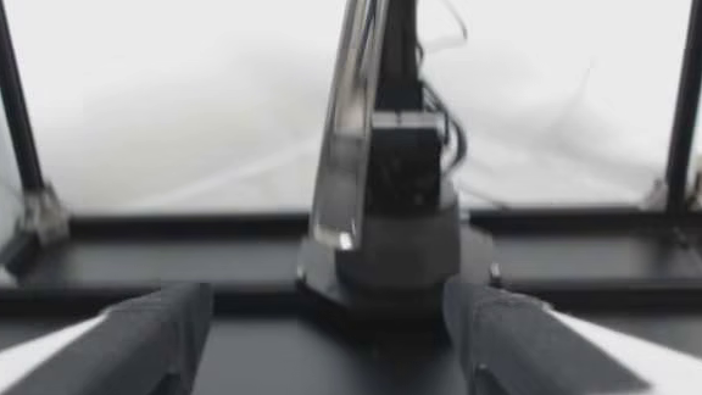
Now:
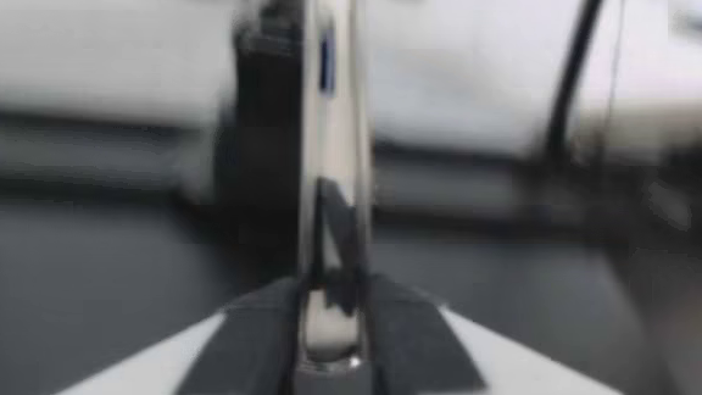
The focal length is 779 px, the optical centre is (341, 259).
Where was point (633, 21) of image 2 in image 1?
out of view
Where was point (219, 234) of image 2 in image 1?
[351, 343]
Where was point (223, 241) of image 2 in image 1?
[355, 350]
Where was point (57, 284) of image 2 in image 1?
out of view
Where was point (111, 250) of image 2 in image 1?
[250, 369]
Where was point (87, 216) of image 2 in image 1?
[225, 338]
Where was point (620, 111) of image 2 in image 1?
out of view
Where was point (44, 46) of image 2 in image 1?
[174, 183]
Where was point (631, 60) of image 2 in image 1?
out of view
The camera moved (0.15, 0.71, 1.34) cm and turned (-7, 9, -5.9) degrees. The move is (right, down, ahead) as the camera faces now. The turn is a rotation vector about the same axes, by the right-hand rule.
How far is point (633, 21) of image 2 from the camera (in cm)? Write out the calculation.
Same point in image 1: out of view, so can't triangulate
Estimated depth ≈ 133.6 cm
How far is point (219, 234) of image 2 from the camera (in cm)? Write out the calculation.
Same point in image 1: (351, 343)
Lens distortion: small
Corrected for the turn = (351, 343) rotated by (7, -9, 5.9) degrees = (224, 242)
Parallax in y = 242 - 234 = 8 px, too small to triangulate
Estimated depth ≈ 67.2 cm
